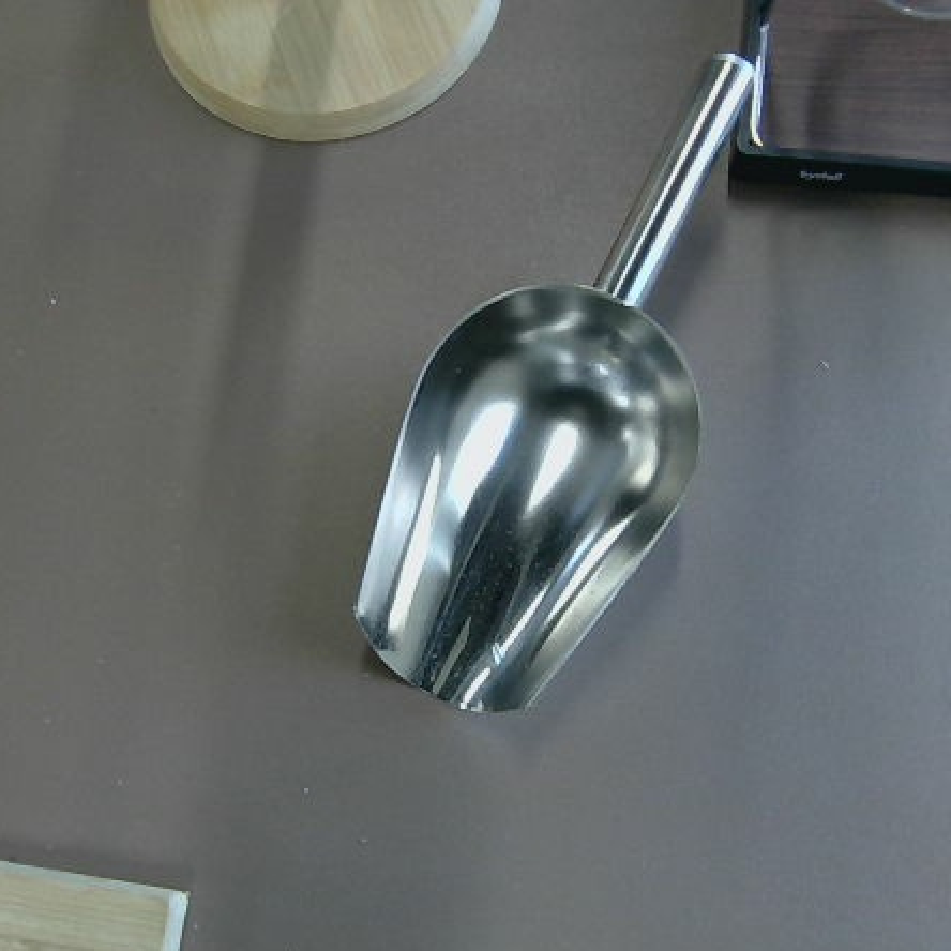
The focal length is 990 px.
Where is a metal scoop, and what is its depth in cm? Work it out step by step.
Pixel: (549, 444)
Edges: (425, 689), (740, 59)
Apparent span = sqrt((740 - 425)^2 + (689 - 59)^2) = 704 px
Physical span ≈ 24.0 cm
Depth = focal length * physical span / apparent span = 990 * 24.0 / 704 = 33.8 cm
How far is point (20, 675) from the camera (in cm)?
36.5
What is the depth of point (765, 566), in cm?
35.3
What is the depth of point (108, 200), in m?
0.41
